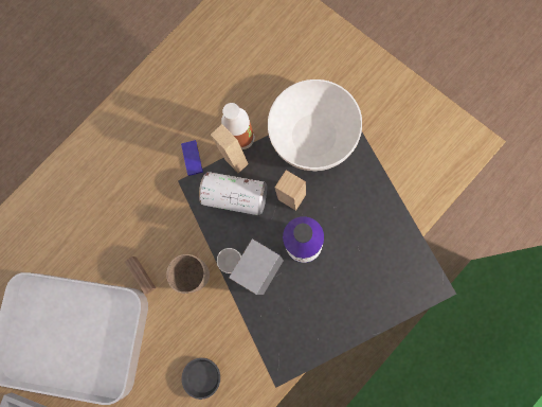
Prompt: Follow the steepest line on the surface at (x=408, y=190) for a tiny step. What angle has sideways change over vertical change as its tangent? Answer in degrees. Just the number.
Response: 90

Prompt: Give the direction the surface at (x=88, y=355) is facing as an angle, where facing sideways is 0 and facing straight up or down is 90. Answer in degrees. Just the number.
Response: 90

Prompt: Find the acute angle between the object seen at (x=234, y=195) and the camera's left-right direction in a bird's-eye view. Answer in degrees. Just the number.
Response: 11

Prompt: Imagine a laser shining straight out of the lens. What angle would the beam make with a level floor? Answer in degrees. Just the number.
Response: 78

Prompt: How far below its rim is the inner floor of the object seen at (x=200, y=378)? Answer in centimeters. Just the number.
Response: 1.6

